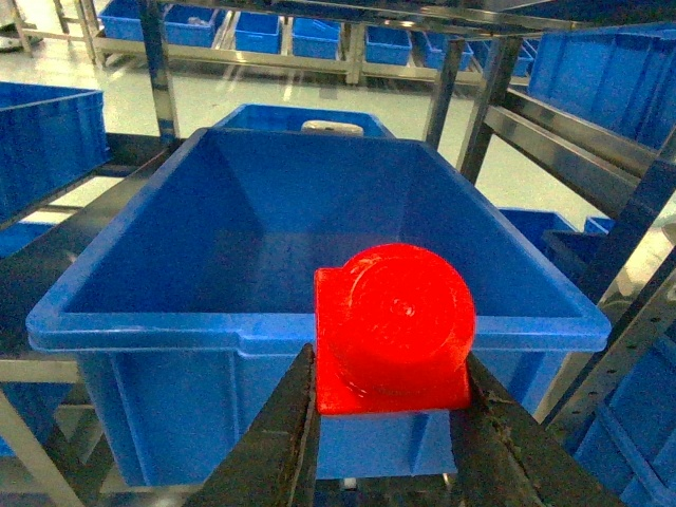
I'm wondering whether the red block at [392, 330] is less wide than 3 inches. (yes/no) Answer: yes
